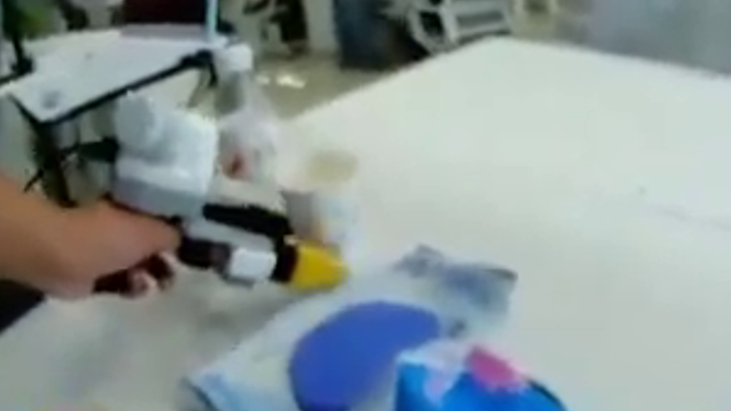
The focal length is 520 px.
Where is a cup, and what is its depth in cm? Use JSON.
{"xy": [331, 226], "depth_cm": 39.7}
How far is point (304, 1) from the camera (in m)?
4.25
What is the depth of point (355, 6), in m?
3.63
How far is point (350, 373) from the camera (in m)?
0.31
